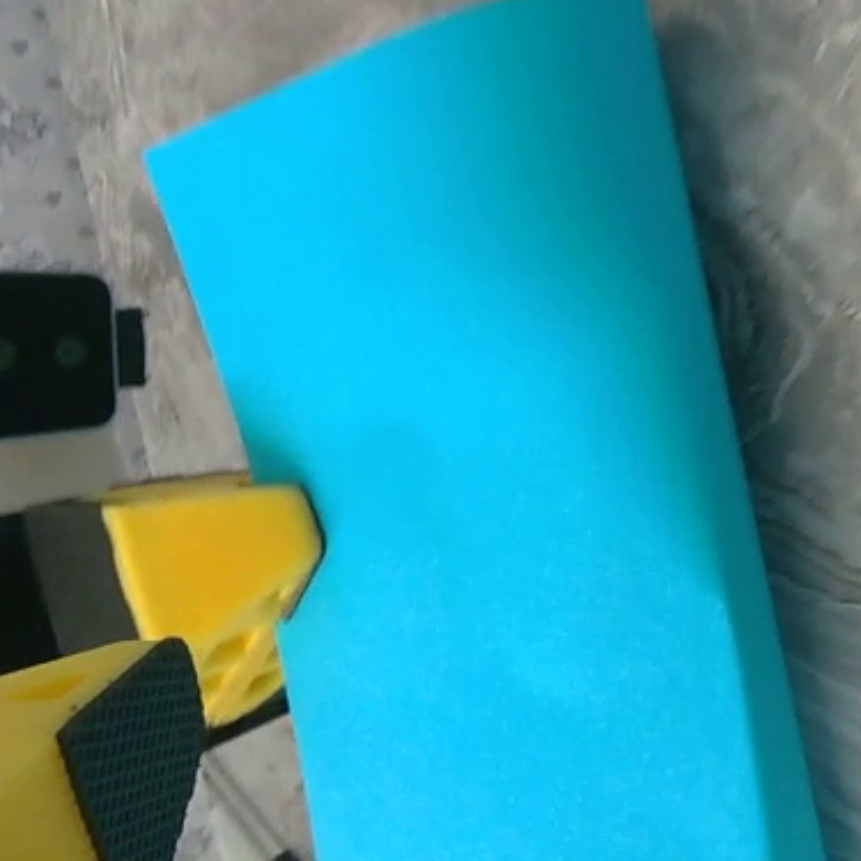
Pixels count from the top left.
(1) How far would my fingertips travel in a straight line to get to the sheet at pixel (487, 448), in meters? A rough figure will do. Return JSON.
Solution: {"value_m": 0.06}
